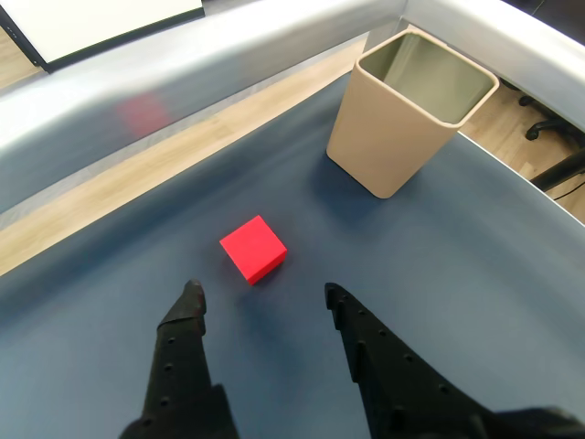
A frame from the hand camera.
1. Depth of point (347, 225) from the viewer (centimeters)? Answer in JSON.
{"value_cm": 25.4}
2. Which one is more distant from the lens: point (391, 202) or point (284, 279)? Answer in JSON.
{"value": "point (391, 202)"}
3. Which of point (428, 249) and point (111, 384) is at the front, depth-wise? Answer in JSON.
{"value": "point (111, 384)"}
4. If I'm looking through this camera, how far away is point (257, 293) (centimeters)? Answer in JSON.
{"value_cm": 22.4}
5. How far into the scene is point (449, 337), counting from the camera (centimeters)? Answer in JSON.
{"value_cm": 21.2}
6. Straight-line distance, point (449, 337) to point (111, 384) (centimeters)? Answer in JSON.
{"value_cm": 18.5}
